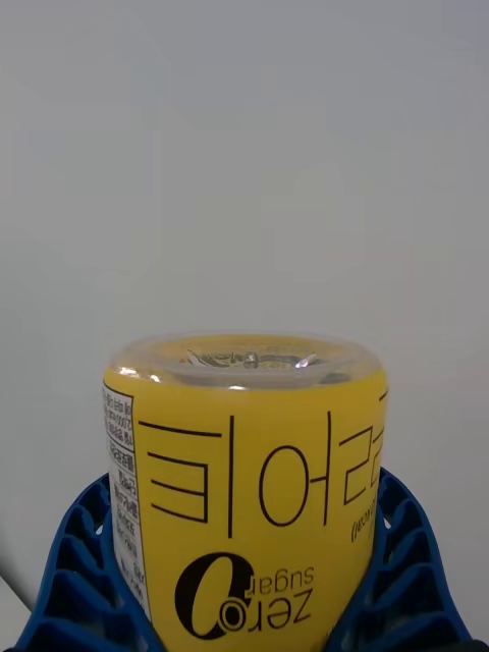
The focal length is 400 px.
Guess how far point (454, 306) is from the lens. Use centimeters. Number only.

32.0

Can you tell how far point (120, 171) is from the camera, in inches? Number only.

14.5

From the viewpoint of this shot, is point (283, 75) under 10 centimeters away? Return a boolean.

False

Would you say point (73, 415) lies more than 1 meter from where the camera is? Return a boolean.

False

